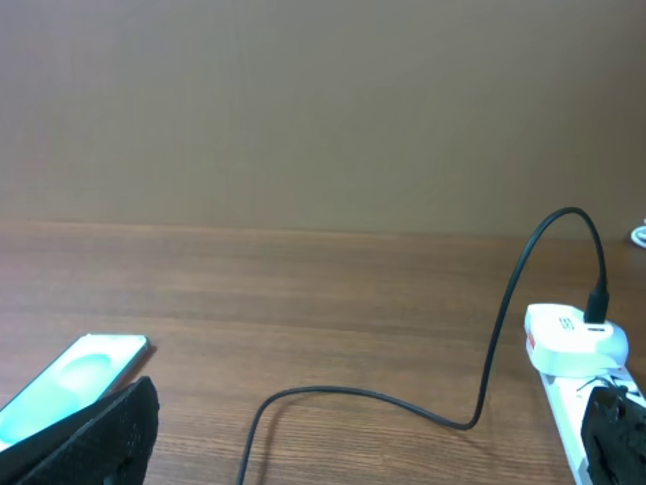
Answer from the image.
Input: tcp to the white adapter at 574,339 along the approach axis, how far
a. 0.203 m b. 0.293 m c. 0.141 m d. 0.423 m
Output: a. 0.203 m
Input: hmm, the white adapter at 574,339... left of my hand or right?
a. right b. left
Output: a. right
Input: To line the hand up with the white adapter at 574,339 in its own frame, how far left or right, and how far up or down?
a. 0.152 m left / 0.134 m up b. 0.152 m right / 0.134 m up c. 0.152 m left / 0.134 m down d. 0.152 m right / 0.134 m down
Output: d. 0.152 m right / 0.134 m down
